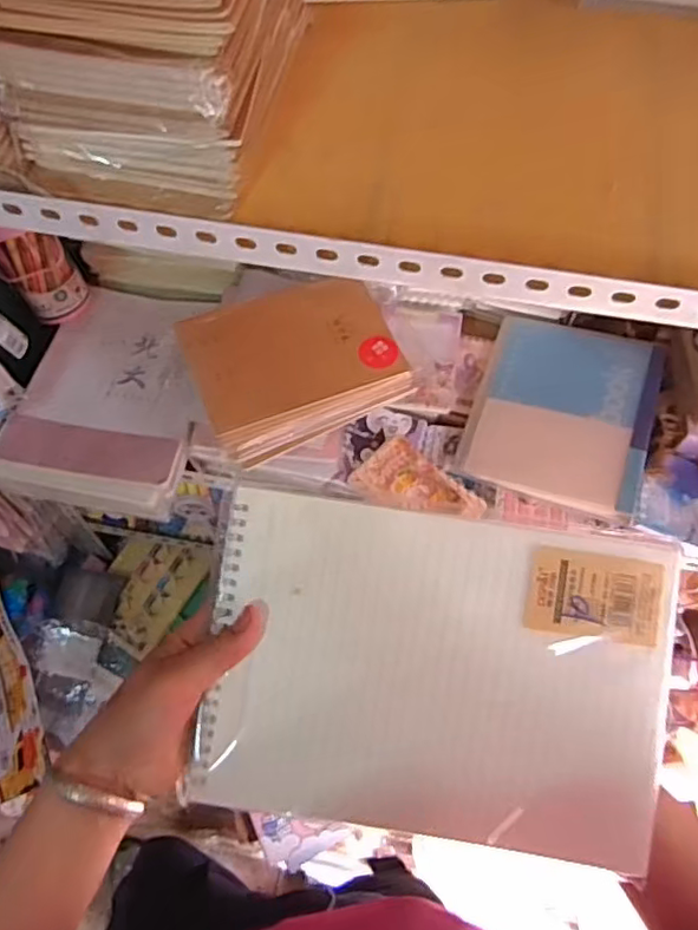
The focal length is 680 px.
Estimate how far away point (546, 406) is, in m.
0.731
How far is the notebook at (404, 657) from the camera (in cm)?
37.3
